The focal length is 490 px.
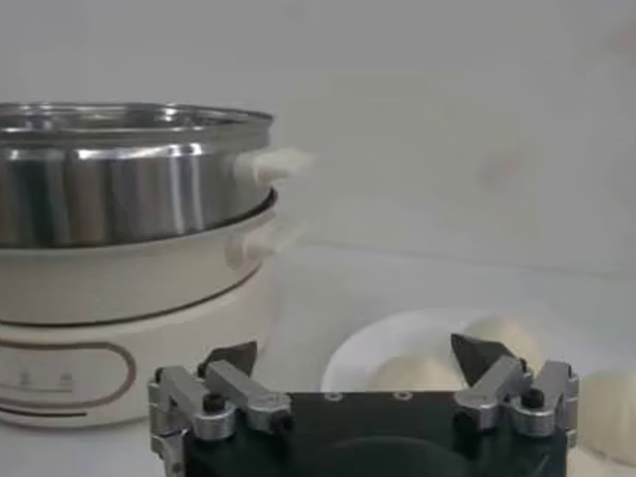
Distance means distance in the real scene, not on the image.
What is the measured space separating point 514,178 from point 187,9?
0.55 m

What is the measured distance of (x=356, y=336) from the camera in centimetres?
46.1

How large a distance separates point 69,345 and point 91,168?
125 millimetres

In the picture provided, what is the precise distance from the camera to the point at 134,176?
1.031 feet

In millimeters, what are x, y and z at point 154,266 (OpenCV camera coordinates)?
(-112, 19, 337)

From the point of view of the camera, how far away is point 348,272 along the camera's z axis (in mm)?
675

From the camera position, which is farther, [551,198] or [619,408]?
[551,198]

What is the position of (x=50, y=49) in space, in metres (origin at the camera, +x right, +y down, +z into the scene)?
(-0.447, -0.316, 0.816)

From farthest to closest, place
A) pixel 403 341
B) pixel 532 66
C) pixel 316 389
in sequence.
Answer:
pixel 532 66
pixel 403 341
pixel 316 389

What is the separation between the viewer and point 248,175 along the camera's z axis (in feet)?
1.19

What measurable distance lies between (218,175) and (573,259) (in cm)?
55.3

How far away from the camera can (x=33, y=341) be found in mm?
331

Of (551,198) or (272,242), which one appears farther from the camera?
(551,198)

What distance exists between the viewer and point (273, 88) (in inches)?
29.07

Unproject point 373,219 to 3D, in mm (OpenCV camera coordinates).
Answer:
(86, -29, 740)

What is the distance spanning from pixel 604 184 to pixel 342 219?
37.1 centimetres

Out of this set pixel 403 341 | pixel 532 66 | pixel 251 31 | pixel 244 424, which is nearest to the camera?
pixel 244 424

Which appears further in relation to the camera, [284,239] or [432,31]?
[432,31]

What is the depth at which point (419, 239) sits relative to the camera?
0.73m

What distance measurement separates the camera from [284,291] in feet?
2.00

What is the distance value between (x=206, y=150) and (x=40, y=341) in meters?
0.17

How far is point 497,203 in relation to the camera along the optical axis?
2.249 feet

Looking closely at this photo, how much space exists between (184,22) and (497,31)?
0.47 metres
